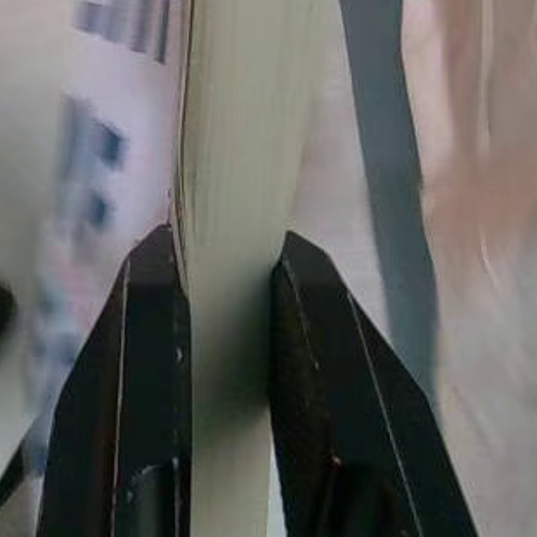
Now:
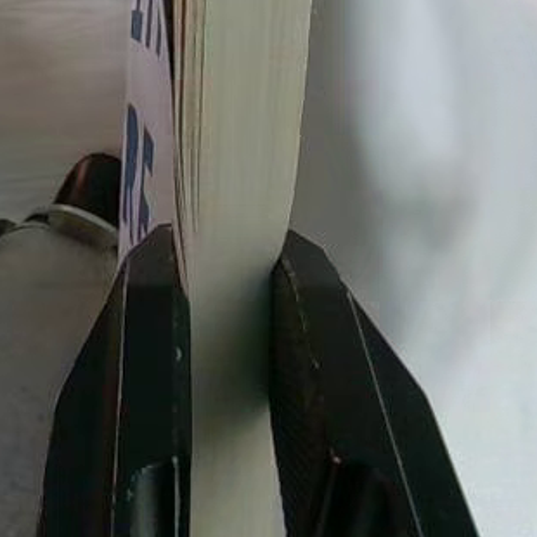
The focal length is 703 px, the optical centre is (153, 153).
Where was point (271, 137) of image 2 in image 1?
moved
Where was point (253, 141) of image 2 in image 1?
moved
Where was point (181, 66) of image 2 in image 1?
moved
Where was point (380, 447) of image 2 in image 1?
on the gripper
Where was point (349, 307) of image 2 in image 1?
on the gripper
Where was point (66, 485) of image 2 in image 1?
on the gripper
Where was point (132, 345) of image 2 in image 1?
on the gripper
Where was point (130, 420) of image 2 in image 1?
on the gripper
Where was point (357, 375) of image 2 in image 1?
on the gripper
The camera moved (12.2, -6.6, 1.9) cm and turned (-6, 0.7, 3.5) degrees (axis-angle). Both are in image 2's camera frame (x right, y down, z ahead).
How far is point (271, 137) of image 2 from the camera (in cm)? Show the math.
In image 1: it moved, so can't triangulate
Depth: about 8.5 cm
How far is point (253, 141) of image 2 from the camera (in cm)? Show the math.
In image 1: it moved, so can't triangulate
Depth: about 8.4 cm
